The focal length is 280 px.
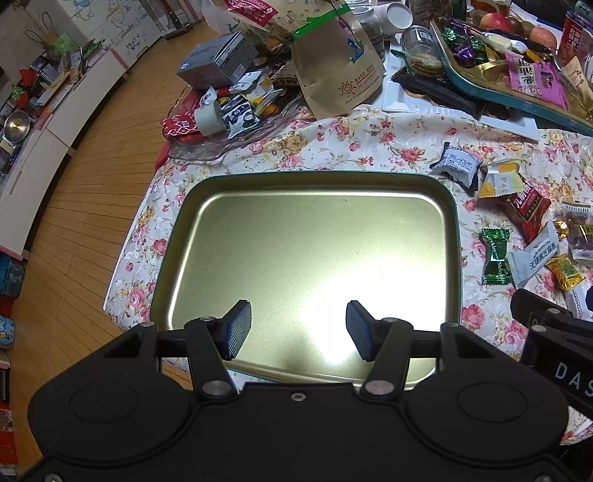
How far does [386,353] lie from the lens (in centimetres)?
7.5

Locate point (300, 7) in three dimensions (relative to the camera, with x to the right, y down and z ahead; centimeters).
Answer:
(0.1, -29.1, 25.3)

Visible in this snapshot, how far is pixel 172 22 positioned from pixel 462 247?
2520 mm

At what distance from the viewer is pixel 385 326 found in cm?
9.6

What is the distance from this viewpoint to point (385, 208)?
28.6cm

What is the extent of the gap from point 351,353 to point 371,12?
1.549 feet

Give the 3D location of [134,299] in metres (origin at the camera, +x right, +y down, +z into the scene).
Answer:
(-0.223, 0.078, 0.322)

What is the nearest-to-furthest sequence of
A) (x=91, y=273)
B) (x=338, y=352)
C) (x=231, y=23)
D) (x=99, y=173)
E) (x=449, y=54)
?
(x=338, y=352)
(x=449, y=54)
(x=231, y=23)
(x=91, y=273)
(x=99, y=173)

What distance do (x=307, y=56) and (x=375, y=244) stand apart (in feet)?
0.80

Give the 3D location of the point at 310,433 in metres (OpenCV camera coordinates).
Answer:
(0.002, 0.039, 0.046)

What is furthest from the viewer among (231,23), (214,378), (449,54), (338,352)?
(231,23)

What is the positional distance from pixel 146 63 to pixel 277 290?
85.09 inches

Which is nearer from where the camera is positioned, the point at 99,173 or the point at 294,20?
the point at 294,20

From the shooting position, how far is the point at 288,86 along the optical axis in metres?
0.37

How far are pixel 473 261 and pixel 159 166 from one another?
18.86 inches

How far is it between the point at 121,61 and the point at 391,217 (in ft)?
7.20

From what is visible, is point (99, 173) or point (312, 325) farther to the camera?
point (99, 173)

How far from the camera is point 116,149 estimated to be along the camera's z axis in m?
1.07

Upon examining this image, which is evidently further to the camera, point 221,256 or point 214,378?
point 221,256

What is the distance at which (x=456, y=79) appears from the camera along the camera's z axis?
0.27 meters

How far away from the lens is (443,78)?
0.31m

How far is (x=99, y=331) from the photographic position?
70.3 cm

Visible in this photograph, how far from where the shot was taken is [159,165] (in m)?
0.42
